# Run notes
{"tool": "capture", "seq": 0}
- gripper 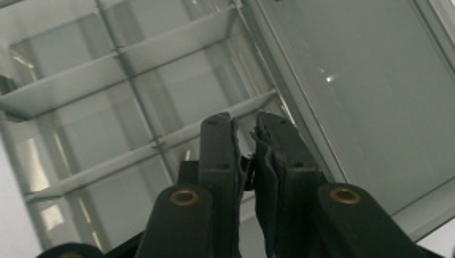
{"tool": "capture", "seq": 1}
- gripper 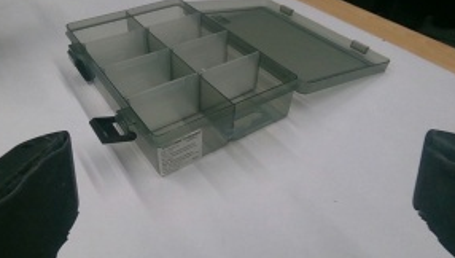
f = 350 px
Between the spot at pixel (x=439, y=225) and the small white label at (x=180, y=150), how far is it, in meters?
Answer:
0.18
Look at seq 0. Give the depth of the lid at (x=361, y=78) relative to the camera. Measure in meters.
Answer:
0.21
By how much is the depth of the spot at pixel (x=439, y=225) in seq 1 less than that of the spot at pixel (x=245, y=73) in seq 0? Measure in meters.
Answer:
0.13
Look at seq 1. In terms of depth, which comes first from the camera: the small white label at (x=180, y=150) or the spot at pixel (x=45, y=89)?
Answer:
small white label at (x=180, y=150)
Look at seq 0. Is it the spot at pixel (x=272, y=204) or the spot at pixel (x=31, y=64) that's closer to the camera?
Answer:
spot at pixel (x=272, y=204)
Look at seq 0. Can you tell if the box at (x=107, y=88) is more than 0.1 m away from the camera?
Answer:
yes
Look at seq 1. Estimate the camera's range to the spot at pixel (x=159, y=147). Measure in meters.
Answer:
0.22
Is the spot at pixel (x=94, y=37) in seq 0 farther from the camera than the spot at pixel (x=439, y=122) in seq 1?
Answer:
no
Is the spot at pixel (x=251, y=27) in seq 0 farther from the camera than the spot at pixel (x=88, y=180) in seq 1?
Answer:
no
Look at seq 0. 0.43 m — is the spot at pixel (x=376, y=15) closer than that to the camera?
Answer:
yes
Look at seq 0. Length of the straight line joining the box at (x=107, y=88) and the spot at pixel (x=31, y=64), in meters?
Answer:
0.05
